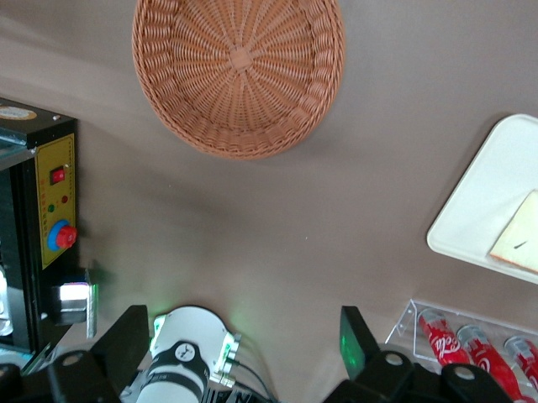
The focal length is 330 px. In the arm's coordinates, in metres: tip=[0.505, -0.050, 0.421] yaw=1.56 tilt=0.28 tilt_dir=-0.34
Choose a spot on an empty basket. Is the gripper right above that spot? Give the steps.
Empty basket: pixel (239, 72)
Going straight down, the gripper lands at: (283, 137)
Offset right in the picture ≈ -0.071 m
Offset up in the picture ≈ 0.092 m
Picture right, in the arm's axes = (cos(yaw), sin(yaw)) = (cos(1.56), sin(1.56)) = (0.011, 1.000)
Picture up, in the arm's axes = (-sin(yaw), cos(yaw)) = (-1.000, 0.011)
Move = offset right × picture right + offset up × picture up = -0.071 × (0.011, 1.000) + 0.092 × (-1.000, 0.011) = (-0.093, -0.070) m
New position = tip + move = (0.505, -0.050) + (-0.093, -0.070) = (0.412, -0.120) m
Distance to move = √((-0.093)² + (-0.070)²) = 0.116 m
Lined up (within 0.02 m)? 0.116 ≥ 0.02, so no
